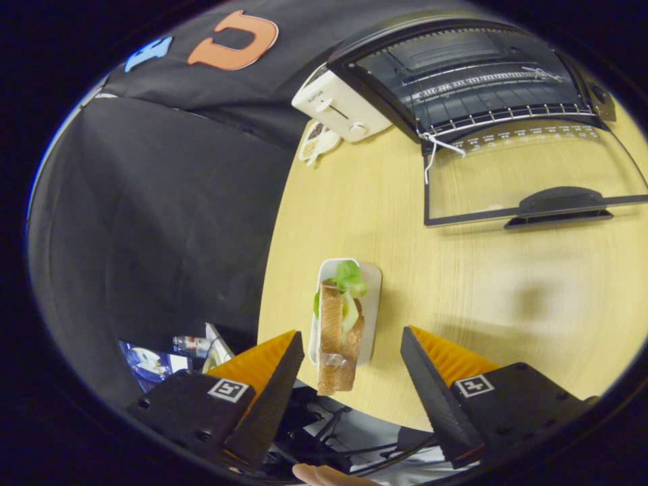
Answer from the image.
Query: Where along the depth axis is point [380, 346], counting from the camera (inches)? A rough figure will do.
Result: 9 inches
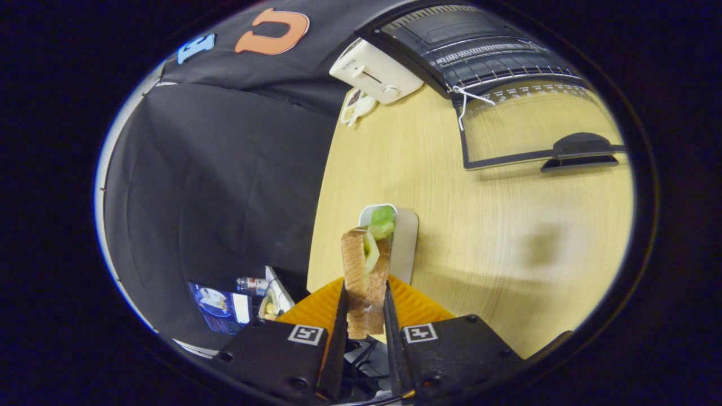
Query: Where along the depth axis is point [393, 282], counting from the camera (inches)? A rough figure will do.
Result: 5 inches
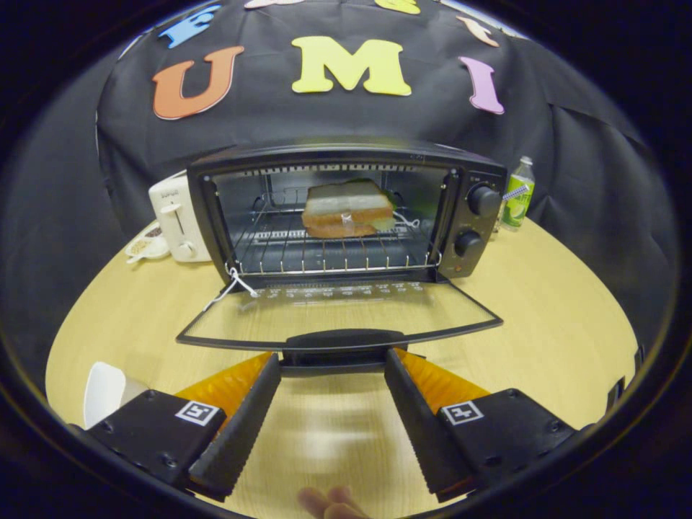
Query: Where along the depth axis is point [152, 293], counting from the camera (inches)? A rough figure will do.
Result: 10 inches
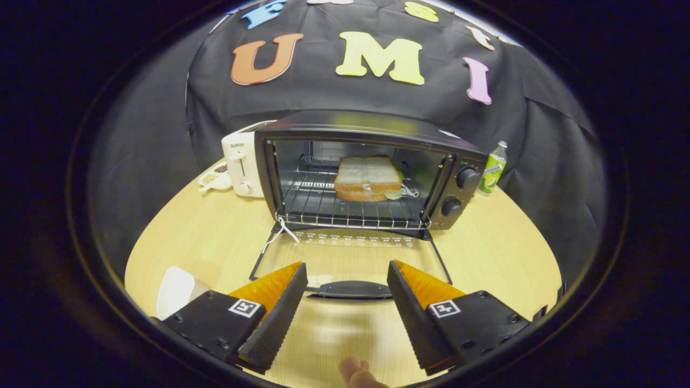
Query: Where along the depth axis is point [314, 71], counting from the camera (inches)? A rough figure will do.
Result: 18 inches
